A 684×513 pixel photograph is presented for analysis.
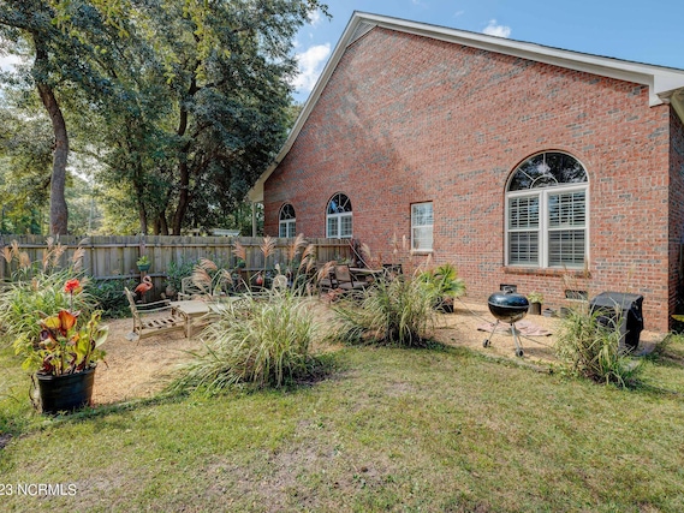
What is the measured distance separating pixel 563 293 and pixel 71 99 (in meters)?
16.7

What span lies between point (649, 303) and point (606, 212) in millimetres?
1767

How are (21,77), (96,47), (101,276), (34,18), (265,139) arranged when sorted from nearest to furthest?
(96,47) → (101,276) → (34,18) → (21,77) → (265,139)

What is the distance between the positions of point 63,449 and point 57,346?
0.89 metres

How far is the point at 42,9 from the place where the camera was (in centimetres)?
973

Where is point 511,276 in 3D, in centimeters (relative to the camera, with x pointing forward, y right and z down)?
(763, 389, 47)

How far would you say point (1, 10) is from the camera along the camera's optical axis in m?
9.37

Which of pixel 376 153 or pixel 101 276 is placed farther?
pixel 376 153

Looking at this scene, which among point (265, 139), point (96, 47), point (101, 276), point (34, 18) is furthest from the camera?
point (265, 139)

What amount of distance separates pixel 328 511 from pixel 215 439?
114cm

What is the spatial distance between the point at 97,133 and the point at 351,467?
55.3ft

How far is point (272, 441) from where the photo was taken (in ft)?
8.48

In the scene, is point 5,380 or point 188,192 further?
point 188,192

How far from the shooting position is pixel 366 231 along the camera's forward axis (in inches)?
440

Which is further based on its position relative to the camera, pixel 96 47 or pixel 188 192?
pixel 188 192

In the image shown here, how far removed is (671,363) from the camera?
423cm

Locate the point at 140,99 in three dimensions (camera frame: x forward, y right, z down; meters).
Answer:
(12.05, -7.02, -5.49)

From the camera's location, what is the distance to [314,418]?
9.65ft

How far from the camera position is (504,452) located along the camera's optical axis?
7.92ft

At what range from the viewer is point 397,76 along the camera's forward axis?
10.3 m

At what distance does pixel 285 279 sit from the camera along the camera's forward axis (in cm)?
426

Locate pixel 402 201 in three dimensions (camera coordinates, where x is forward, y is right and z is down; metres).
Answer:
(10.10, 1.81, -1.66)

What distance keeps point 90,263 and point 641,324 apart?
410 inches
